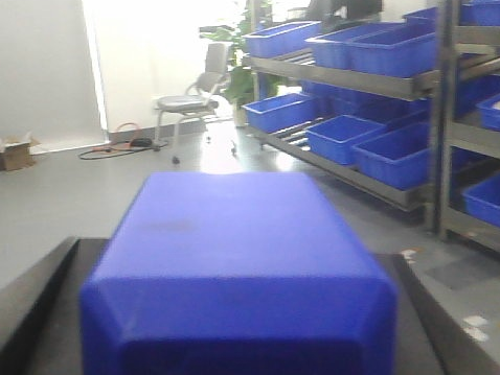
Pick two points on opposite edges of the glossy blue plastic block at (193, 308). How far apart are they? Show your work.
Physical size ≈ 4.2 cm
Edge pixels: (81, 308), (395, 308)
Size in pixels = 395 − 81 = 314 px
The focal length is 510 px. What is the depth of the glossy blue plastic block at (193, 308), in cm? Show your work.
Depth = focal length × physical size ÷ size in pixels = 510 × 4.2 ÷ 314 = 6.8 cm
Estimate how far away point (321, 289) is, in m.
0.07
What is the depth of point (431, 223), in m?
2.38
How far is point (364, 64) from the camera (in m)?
2.49
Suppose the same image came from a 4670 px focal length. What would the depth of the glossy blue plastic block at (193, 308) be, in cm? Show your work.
Depth = focal length × physical size ÷ size in pixels = 4670 × 4.2 ÷ 314 = 62.5 cm
